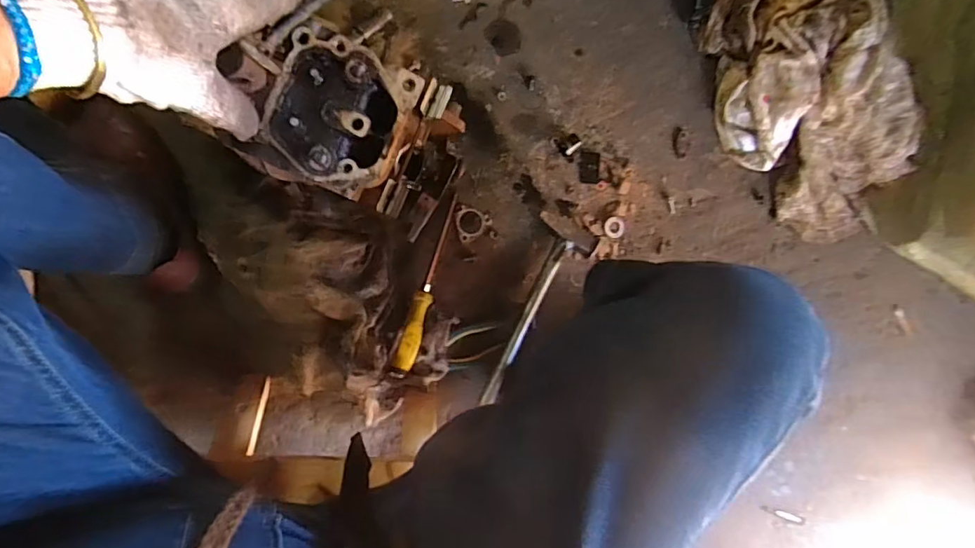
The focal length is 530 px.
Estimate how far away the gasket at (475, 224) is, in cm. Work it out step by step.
Endpoints: (454, 224), (492, 224)
Real size ≈ 5.2 cm
Apparent size = 492 - 454 = 38 px
Distance from the camera = focal length × real size / apparent size = 530 × 5.2 / 38 = 72.5 cm
